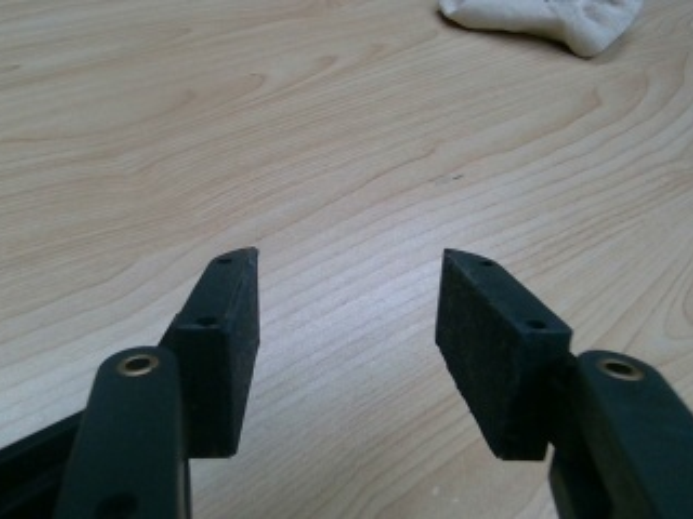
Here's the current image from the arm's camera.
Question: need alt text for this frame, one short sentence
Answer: An open black gripper above a pale wood-grain surface.

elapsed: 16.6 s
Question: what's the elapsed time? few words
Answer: 16.6 s elapsed

Question: The cloth at pixel [548, 20] and the point at [33, 373]: which one is nearer to the camera? Tell me briefly.
Answer: The point at [33, 373].

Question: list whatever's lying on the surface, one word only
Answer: Cloth

Question: I'd like the distance from the camera to the point at [375, 427]. Tell me briefly.
Answer: 6.2 inches.

Question: is the camera less than 20 inches away from the point at [655, 128]
(Y/N)
Answer: Y.

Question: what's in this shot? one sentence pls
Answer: Two black gripper fingers are open over a light wood-grain surface, with a whitish, fabric-like item partly visible at the top right.

Question: What's the camera depth reading for the point at [135, 251]? Tell me briefly.
Answer: The camera is 7.1 inches from the point at [135, 251].

